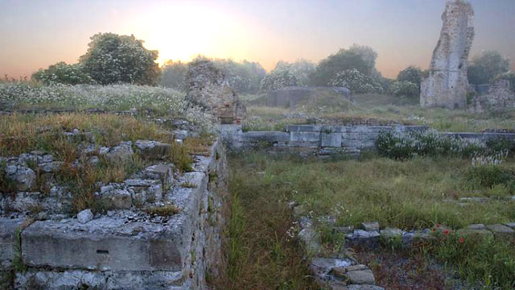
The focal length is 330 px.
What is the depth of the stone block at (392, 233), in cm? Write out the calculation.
Endpoints: (380, 233), (403, 232)
Physical size ≈ 32.5 cm
Apparent size = √((403 - 380)² + (233 - 232)²) = 23 px
Distance from the camera = focal length · physical size / apparent size = 330 · 32.5 / 23 = 466.3 cm
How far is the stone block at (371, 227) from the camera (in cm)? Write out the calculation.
Endpoints: (362, 226), (379, 226)
Physical size ≈ 24.8 cm
Apparent size = 379 - 362 = 17 px
Distance from the camera = focal length · physical size / apparent size = 330 · 24.8 / 17 = 481.4 cm
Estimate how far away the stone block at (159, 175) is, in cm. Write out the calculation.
Endpoints: (142, 175), (173, 175)
Physical size ≈ 27.5 cm
Apparent size = 173 - 142 = 31 px
Distance from the camera = focal length · physical size / apparent size = 330 · 27.5 / 31 = 292.7 cm
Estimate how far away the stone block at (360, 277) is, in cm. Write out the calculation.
Endpoints: (347, 277), (374, 276)
Physical size ≈ 29.6 cm
Apparent size = √((374 - 347)² + (277 - 276)²) = 27 px
Distance from the camera = focal length · physical size / apparent size = 330 · 29.6 / 27 = 361.8 cm
